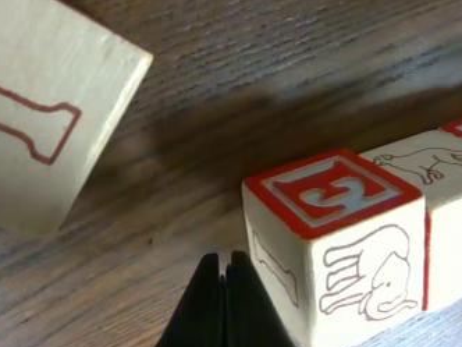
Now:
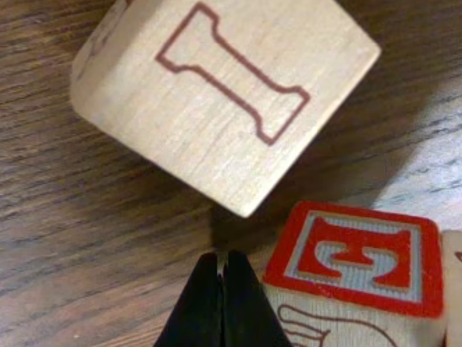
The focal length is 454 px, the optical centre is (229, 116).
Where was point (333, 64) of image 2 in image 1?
[97, 77]
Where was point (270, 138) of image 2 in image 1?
[48, 158]
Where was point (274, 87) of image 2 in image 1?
[38, 108]
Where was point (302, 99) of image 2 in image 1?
[73, 115]
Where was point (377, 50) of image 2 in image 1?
[145, 56]
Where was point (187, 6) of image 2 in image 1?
out of view
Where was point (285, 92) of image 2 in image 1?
[52, 111]
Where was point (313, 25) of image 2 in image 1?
[63, 42]
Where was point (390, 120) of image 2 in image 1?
[248, 112]
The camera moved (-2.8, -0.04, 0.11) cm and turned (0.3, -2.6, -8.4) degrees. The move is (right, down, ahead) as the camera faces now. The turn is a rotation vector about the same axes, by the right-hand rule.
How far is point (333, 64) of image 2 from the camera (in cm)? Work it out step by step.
Same point in image 1: (97, 77)
Lens distortion: small
Corrected for the turn = (97, 77) rotated by (-0.3, 2.6, 8.4) degrees = (126, 63)
Parallax in x = 126 - 333 = -207 px
Pixels from centre = 126 - 229 = -103 px
Depth = (focal length × move right - pixels from centre × move ahead) / parallax = (454 × (-2.8) - (-103) × 0.11) / (-207) = (-1271.2 - (-11.33)) / (-207) = -1259.87 / (-207) = 6.1 cm
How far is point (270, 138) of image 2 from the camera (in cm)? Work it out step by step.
Same point in image 1: (48, 158)
Lens distortion: small
Corrected for the turn = (48, 158) rotated by (-0.3, 2.6, 8.4) degrees = (67, 135)
Parallax in x = 67 - 270 = -203 px
Pixels from centre = 67 - 229 = -162 px
Depth = (focal length × move right - pixels from centre × move ahead) / parallax = (454 × (-2.8) - (-162) × 0.11) / (-203) = (-1271.2 - (-17.82)) / (-203) = -1253.38 / (-203) = 6.2 cm
